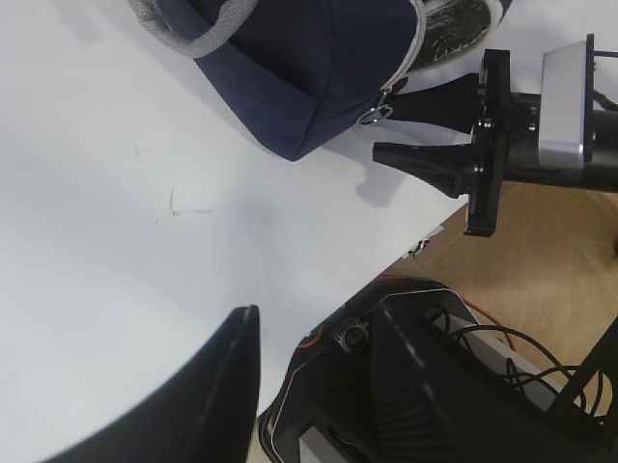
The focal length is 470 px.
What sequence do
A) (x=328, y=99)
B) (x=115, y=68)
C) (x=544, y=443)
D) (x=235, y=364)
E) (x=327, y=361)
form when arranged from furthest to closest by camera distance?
1. (x=327, y=361)
2. (x=115, y=68)
3. (x=328, y=99)
4. (x=235, y=364)
5. (x=544, y=443)

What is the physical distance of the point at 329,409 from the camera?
0.91m

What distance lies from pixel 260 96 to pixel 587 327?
52.45 inches

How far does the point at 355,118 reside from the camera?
369mm

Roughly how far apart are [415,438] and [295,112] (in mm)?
258

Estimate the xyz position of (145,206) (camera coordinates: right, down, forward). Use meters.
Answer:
(-0.136, -0.007, 0.395)

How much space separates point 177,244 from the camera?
1.296 ft

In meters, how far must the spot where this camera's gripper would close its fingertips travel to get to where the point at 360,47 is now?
0.18

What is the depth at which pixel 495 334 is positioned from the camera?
1255mm

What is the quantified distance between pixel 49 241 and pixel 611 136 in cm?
39.3

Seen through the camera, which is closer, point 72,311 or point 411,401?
point 411,401

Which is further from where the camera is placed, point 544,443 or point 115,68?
point 115,68

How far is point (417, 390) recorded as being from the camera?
3.19 inches

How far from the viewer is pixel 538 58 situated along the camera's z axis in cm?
47.4

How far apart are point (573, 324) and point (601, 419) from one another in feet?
2.79

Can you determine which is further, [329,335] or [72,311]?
[329,335]

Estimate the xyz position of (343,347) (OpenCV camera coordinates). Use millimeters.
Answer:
(73, 282, 1015)

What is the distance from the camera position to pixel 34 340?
36.9 centimetres

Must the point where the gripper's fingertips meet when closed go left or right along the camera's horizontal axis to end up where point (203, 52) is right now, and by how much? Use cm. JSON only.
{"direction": "left", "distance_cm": 6.2}

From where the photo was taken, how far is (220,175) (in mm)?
408

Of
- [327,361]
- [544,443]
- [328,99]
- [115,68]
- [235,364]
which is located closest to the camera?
[544,443]

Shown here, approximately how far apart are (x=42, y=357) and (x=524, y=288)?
122.1 centimetres

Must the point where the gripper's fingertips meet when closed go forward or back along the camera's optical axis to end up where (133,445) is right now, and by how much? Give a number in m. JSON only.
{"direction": "back", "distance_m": 0.057}

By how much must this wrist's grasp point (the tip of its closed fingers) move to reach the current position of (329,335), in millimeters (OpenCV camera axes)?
(43, 228, 915)

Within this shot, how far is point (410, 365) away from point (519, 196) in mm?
1354

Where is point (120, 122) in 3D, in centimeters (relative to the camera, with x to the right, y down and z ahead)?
(-15.8, -7.9, 40.0)

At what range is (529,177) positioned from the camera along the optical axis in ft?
0.93
